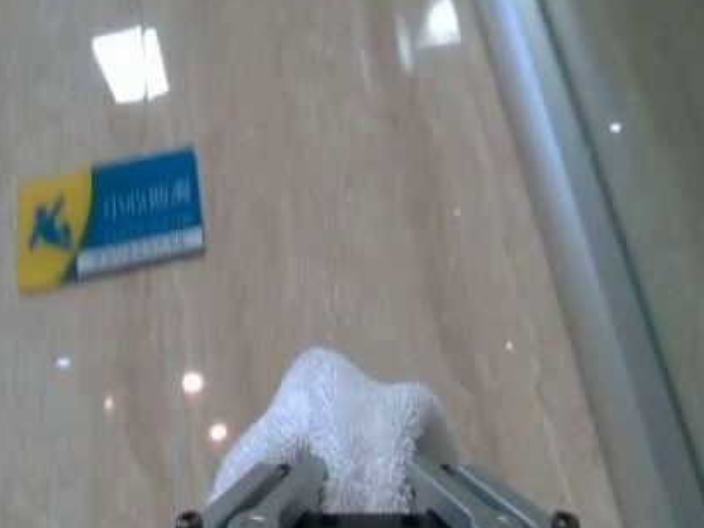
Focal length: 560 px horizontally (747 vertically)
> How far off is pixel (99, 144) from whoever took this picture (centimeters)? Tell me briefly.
About 41.6 cm.
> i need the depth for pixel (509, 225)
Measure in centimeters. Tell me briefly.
About 41.5 cm.
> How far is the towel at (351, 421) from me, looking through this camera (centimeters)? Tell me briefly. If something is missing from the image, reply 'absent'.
Looks like 18.7 cm.
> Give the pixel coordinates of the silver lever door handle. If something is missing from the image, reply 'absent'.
absent
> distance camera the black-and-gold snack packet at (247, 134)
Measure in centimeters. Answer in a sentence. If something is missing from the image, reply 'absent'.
absent
